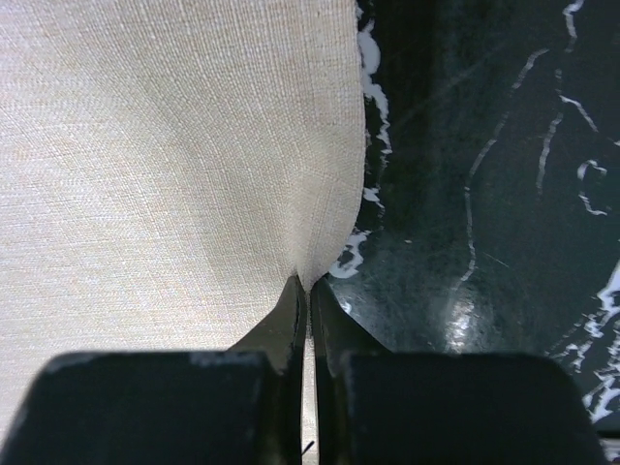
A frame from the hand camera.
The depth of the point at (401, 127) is 0.119 metres.
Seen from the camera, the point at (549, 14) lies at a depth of 0.102 metres.
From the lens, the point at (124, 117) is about 0.119 metres away.
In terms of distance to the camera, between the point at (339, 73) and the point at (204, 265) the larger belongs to the point at (204, 265).
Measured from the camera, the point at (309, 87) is 0.113 metres away.
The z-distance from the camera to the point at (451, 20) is 0.103 metres.
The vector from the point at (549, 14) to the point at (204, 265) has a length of 0.137 metres.
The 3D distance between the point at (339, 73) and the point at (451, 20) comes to 0.033 metres.
